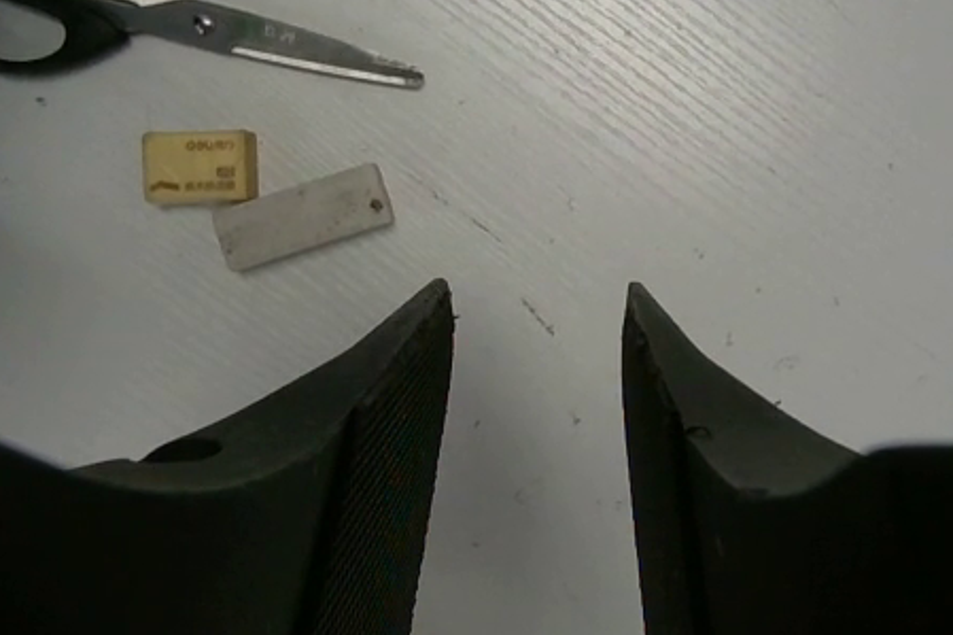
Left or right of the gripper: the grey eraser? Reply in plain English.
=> Confirmed: left.
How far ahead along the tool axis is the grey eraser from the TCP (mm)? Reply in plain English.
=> That'd be 86 mm.
